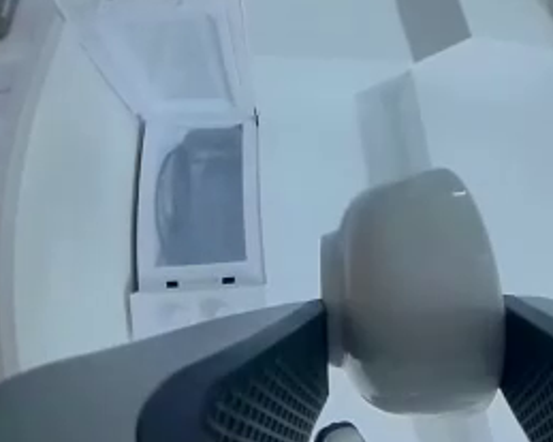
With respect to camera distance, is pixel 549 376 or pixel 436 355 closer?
pixel 549 376

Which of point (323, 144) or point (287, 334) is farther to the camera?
point (323, 144)

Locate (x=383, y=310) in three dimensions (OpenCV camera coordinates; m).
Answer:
(0.032, 0.030, 0.102)

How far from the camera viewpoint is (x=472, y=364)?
93mm

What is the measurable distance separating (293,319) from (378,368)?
0.03m

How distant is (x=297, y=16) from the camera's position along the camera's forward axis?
83.1 cm

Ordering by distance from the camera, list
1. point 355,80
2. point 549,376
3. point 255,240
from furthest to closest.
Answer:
point 355,80
point 255,240
point 549,376

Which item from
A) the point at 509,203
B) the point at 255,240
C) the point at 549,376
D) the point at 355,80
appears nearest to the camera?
the point at 549,376

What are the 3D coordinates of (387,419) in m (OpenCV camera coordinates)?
(0.256, 0.565, 0.840)

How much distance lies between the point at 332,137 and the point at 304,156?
10.6cm

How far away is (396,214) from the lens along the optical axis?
101 millimetres

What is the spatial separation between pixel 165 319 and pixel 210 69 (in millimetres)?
417

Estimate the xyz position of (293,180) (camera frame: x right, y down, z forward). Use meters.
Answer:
(0.045, -0.113, 0.937)

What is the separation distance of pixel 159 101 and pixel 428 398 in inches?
25.42

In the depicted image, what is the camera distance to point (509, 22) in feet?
2.25

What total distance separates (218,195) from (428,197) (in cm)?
60.2

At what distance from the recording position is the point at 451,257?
0.09 meters

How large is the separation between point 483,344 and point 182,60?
0.54 m

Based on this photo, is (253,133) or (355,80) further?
(355,80)

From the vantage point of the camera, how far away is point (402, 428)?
835mm

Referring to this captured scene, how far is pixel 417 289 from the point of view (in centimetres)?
9.6

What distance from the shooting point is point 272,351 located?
90 mm

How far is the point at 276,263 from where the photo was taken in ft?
2.97
